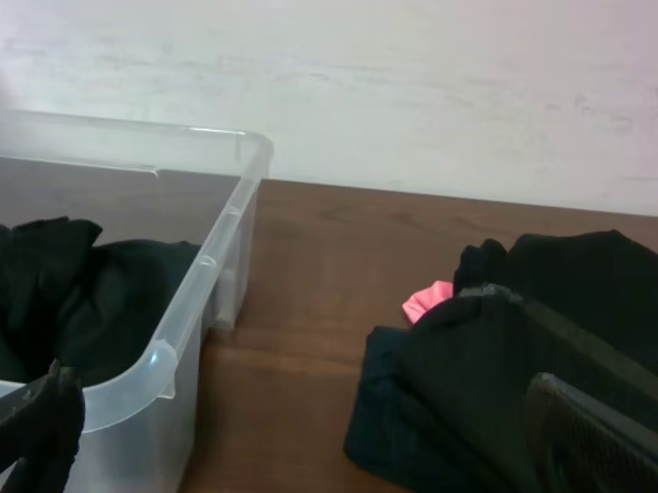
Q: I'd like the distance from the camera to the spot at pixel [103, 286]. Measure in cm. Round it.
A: 28 cm
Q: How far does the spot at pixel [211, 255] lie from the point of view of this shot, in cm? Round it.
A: 20 cm
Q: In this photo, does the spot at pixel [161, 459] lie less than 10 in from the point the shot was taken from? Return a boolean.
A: true
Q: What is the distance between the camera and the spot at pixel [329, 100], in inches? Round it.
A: 23 in
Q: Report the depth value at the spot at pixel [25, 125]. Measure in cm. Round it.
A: 35 cm
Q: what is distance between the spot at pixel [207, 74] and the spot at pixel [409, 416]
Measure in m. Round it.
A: 0.49 m
